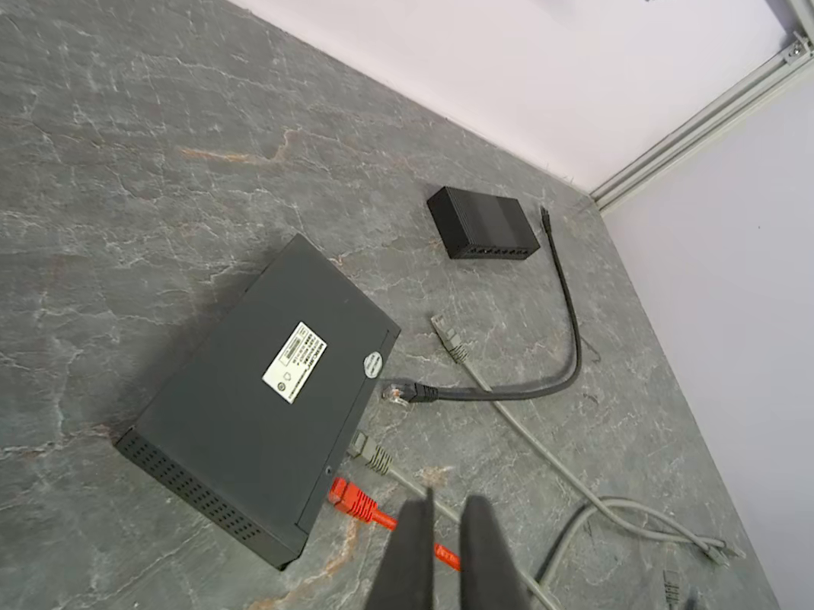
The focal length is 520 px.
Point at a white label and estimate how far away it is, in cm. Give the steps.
Pixel: (295, 363)
Edges: (275, 391), (315, 334)
Size in pixels = √((315 - 275)² + (391 - 334)²) = 70 px
True size ≈ 4.1 cm
Depth = focal length × true size / size in pixels = 520 × 4.1 / 70 = 30.5 cm
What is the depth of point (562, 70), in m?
0.710
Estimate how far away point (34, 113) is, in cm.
30.0
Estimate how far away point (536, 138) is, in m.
0.811
